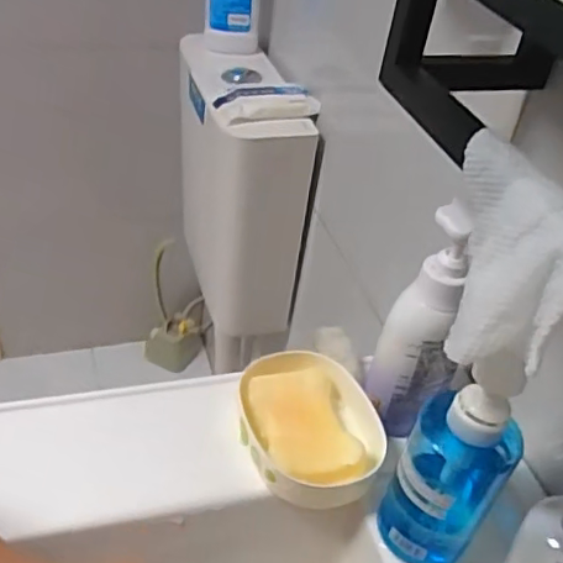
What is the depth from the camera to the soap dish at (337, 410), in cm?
57.5
